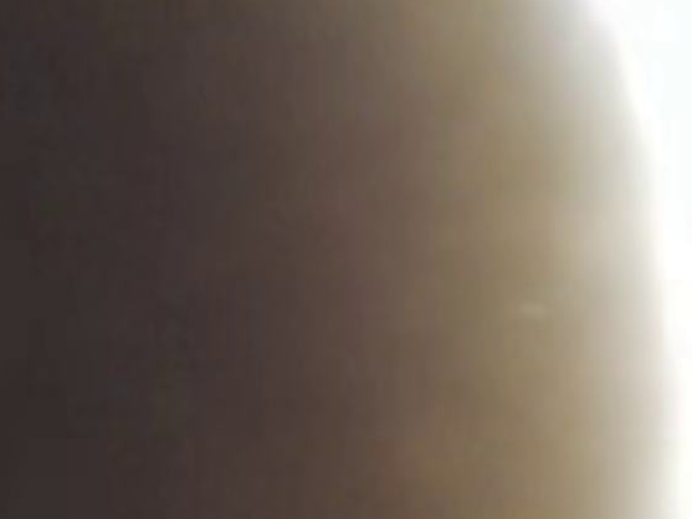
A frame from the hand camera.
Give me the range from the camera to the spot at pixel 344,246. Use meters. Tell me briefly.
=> Around 0.021 m.
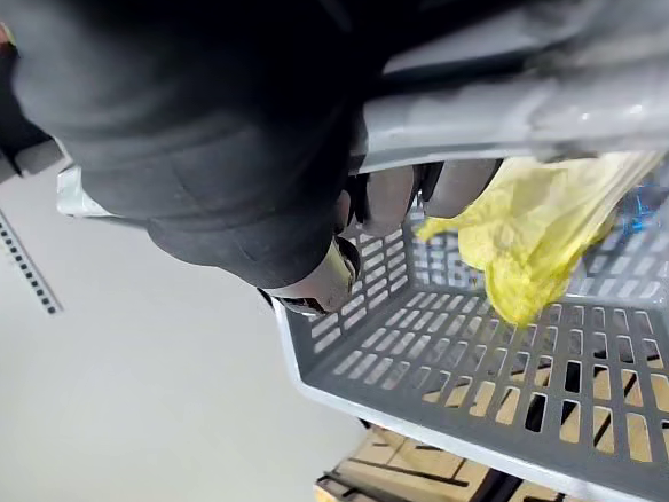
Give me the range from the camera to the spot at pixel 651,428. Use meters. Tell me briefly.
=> Around 0.209 m.
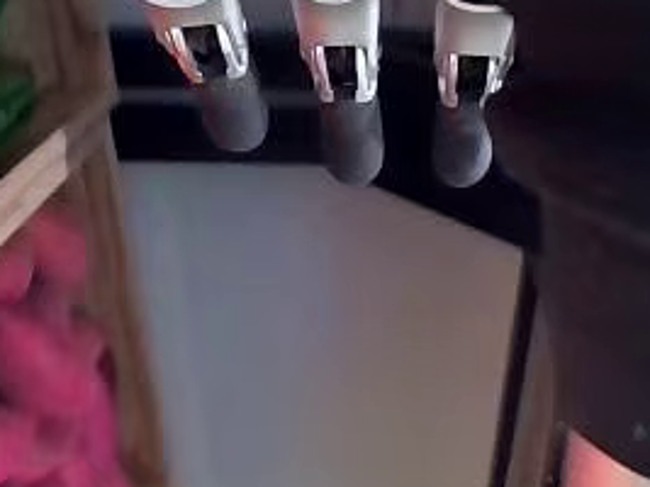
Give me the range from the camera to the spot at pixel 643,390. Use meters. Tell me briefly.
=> Around 0.074 m.
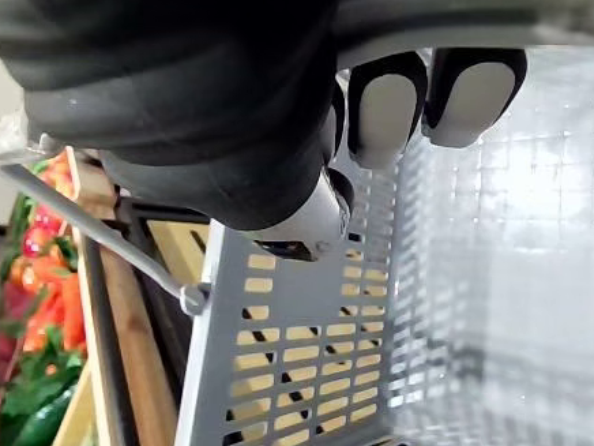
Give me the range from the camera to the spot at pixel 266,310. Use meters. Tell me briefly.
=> Around 0.274 m.
